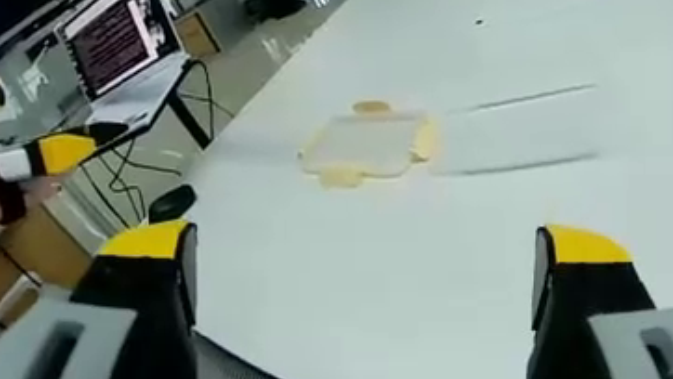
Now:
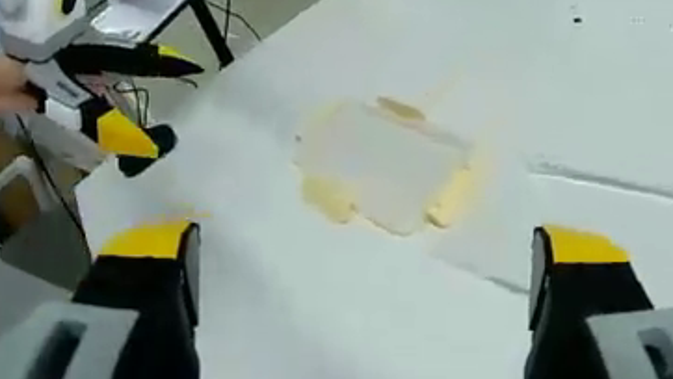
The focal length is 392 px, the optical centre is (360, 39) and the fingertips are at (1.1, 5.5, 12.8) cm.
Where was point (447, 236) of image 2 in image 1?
[430, 165]
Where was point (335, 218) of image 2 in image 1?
[349, 186]
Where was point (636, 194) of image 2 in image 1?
[547, 99]
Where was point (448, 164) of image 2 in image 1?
[415, 126]
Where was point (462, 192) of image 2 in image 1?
[429, 136]
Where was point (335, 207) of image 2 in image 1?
[347, 180]
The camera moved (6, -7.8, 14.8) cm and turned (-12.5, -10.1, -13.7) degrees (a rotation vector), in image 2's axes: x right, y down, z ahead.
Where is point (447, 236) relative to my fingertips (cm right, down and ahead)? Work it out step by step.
Match in image 1: (430, 165)
Lens distortion: too large to triangulate
Depth: about 26.1 cm
Right of the camera: about 6.5 cm
Down from the camera: about 14.7 cm
From the fingertips = (right, down, depth) - fingertips = (6.5, 14.7, 26.1) - (1.1, 5.5, 12.8) = (5.4, 9.2, 13.3) cm
Between the fingers? no
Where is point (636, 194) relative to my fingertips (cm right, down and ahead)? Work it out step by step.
Match in image 1: (547, 99)
Lens distortion: too large to triangulate
Depth: about 22.2 cm
Right of the camera: about 20.6 cm
Down from the camera: about 11.5 cm
From the fingertips = (right, down, depth) - fingertips = (20.6, 11.5, 22.2) - (1.1, 5.5, 12.8) = (19.5, 6.0, 9.4) cm
Between the fingers? no
